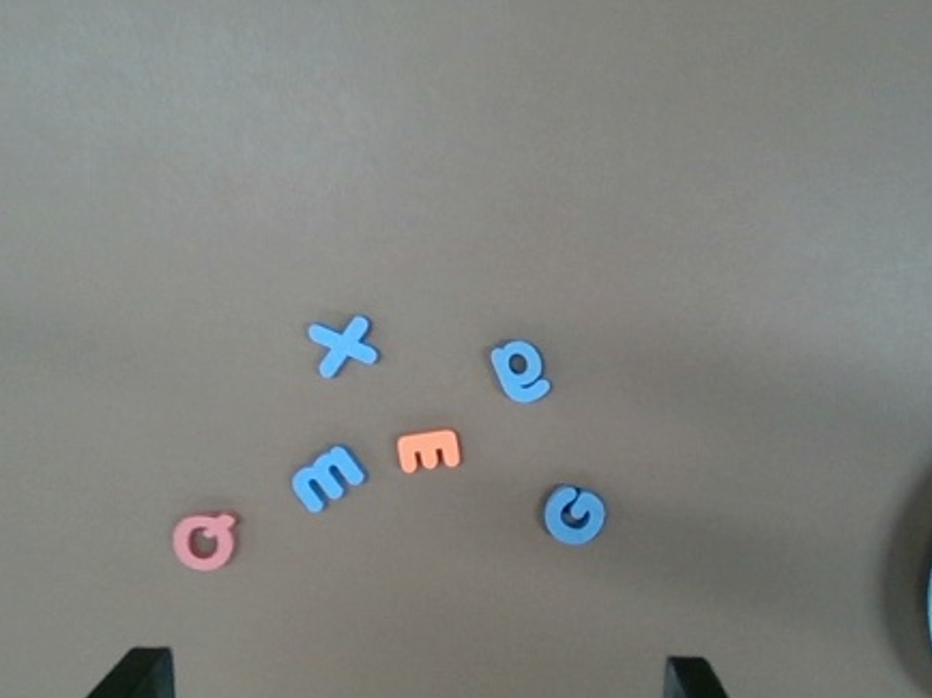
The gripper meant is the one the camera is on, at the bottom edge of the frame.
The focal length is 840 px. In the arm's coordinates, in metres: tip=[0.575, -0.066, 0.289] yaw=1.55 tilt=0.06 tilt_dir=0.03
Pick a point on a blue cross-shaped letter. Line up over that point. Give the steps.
Blue cross-shaped letter: at (344, 344)
Going straight down, the gripper lands at: (452, 414)
Error right in the image ≈ -0.056 m
Error up in the image ≈ 0.040 m
Image right, in the arm's axes = (cos(yaw), sin(yaw)) = (cos(1.55), sin(1.55)) = (0.021, 1.000)
Image up, in the arm's axes = (-sin(yaw), cos(yaw)) = (-1.000, 0.021)
Move = error right * image right + error up * image up = -0.056 * (0.021, 1.000) + 0.040 * (-1.000, 0.021) = (-0.041, -0.055) m
Goal = tip + move = (0.575, -0.066) + (-0.041, -0.055) = (0.534, -0.121) m
Distance to move = sqrt((-0.041)^2 + (-0.055)^2) = 0.069 m
Lined up already (within 0.02 m)? 0.069 >= 0.02, so no
